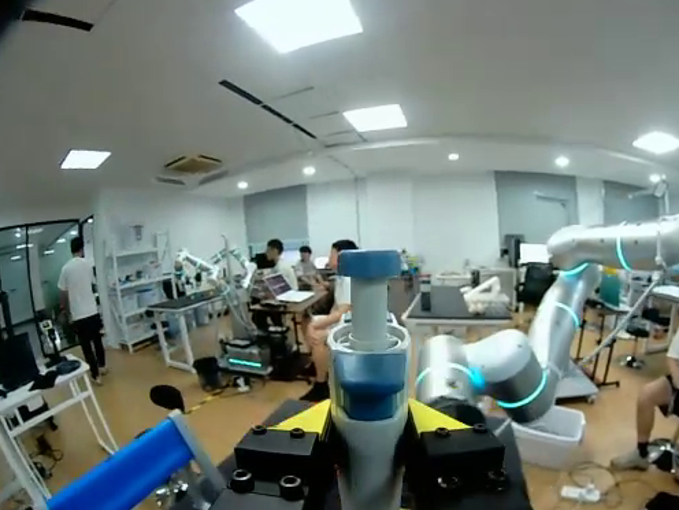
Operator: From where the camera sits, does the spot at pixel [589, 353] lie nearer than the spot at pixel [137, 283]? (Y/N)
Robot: Y
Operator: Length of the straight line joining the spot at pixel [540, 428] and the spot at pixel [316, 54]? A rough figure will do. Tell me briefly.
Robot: About 2.9 meters apart.
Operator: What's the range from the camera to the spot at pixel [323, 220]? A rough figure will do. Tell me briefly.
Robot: That's 5.8 meters.
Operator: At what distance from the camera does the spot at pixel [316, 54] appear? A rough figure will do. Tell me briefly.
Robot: About 1.7 meters from the camera.
